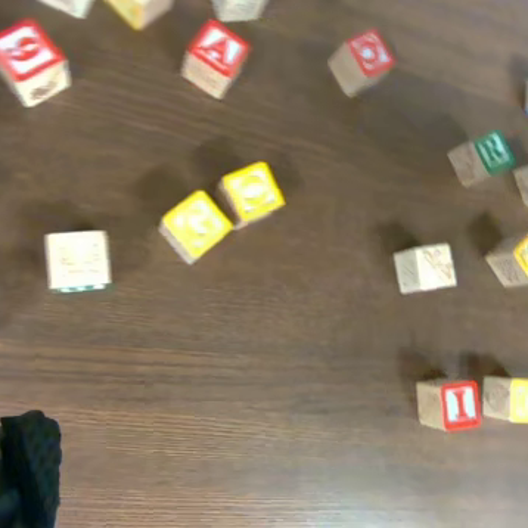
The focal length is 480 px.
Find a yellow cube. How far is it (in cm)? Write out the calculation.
Pixel: (195, 223)
Opposite edges: (171, 245), (217, 207)
Span in pixels = √((217 - 171)² + (245 - 207)²) = 60 px
Physical span ≈ 3.6 cm
Depth = focal length · physical span / span in pixels = 480 · 3.6 / 60 = 28.8 cm
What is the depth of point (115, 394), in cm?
28.7
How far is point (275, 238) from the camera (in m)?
0.334
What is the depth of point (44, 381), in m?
0.276
